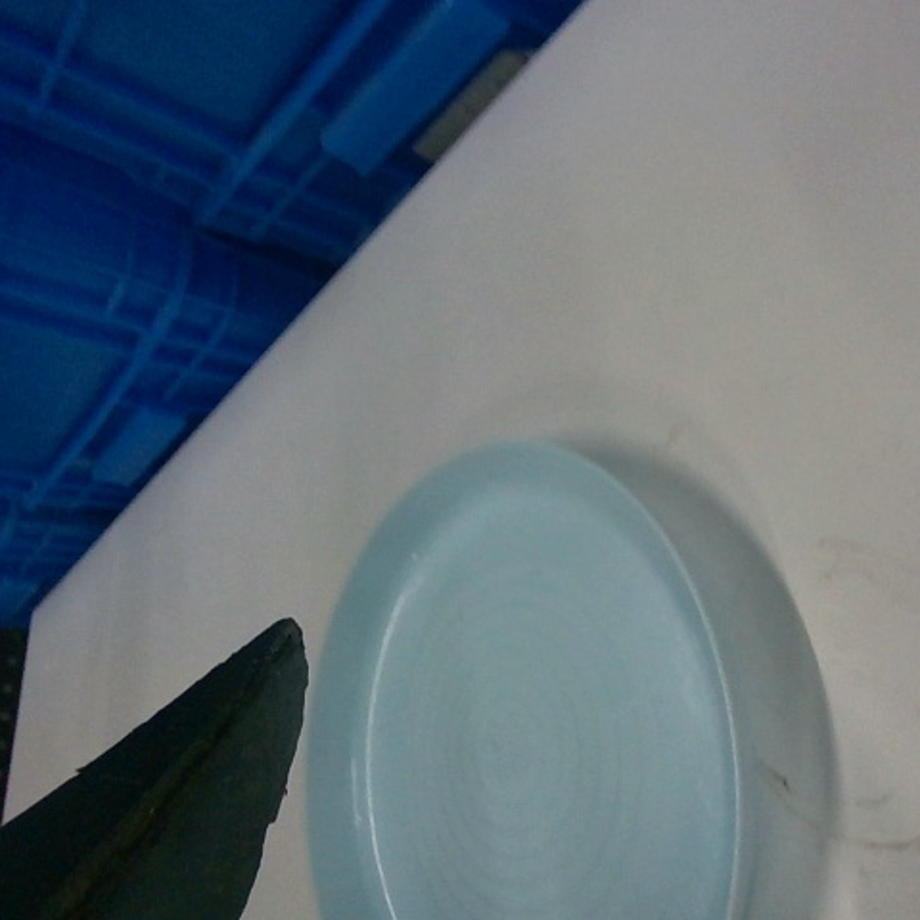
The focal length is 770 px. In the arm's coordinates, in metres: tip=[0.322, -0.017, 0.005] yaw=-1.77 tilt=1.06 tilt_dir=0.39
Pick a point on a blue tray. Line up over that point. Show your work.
Blue tray: at (541, 690)
Where the gripper would land: (895, 676)
Offset right in the picture: about -0.102 m
Offset up in the picture: about -0.003 m
Picture right, in the arm's axes = (cos(yaw), sin(yaw)) = (cos(-1.77), sin(-1.77)) = (-0.198, -0.980)
Picture up, in the arm's axes = (-sin(yaw), cos(yaw)) = (0.980, -0.198)
Move = offset right * picture right + offset up * picture up = -0.102 * (-0.198, -0.980) + (-0.003) * (0.980, -0.198) = (0.017, 0.101) m
Target = tip + move = (0.322, -0.017) + (0.017, 0.101) = (0.339, 0.084) m
Length of the move = sqrt(0.017^2 + 0.101^2) = 0.102 m
Already lined up (within 0.02 m)? 0.102 >= 0.02, so no
